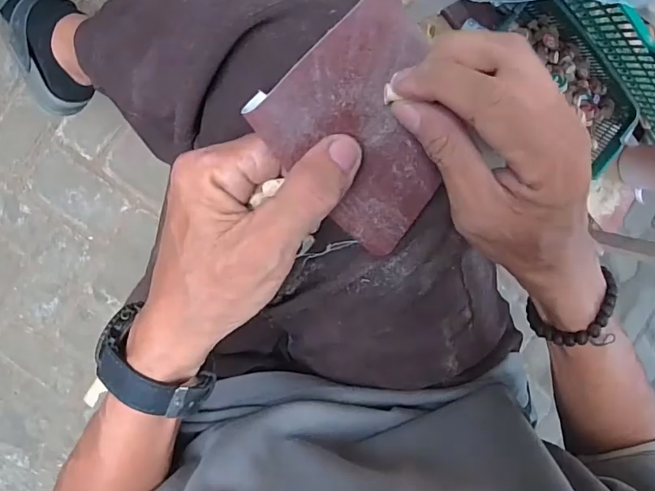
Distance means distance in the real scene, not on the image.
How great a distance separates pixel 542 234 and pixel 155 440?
233 millimetres

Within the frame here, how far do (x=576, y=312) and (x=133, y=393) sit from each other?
24.2 centimetres

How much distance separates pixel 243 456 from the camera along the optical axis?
26.9cm

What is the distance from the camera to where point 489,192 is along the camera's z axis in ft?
0.707

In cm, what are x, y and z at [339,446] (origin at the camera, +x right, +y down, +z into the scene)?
(0.9, 12.6, 29.7)

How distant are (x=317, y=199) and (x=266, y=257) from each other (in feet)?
0.106

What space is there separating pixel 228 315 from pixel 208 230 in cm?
4.0

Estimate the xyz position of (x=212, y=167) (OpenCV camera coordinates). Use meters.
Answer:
(-0.048, -0.034, 0.206)

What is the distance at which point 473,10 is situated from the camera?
28.21 inches

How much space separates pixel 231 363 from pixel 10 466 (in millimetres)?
848

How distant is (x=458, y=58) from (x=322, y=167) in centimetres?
7.7

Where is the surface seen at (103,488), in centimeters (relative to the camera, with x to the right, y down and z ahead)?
(-13.3, 14.5, 25.2)

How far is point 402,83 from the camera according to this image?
0.675ft

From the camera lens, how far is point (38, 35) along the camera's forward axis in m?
0.490

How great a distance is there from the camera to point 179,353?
0.747 ft

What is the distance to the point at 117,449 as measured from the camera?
24.6 cm

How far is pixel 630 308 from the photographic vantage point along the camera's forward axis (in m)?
1.153

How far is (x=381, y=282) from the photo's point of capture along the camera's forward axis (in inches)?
11.15
